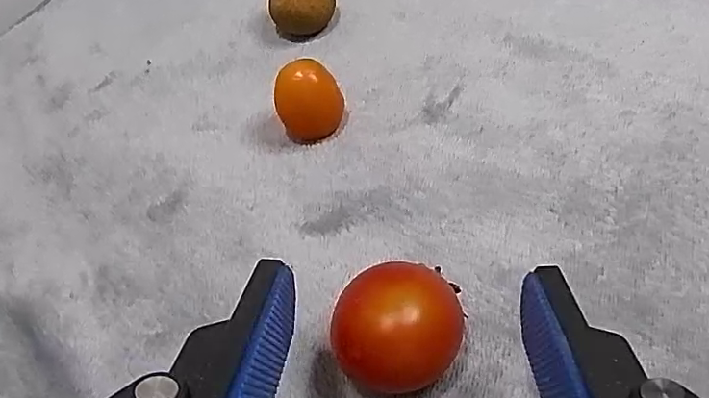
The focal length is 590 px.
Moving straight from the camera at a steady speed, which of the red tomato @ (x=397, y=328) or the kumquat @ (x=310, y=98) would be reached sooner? the red tomato
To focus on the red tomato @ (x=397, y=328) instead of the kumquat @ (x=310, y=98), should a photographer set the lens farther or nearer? nearer
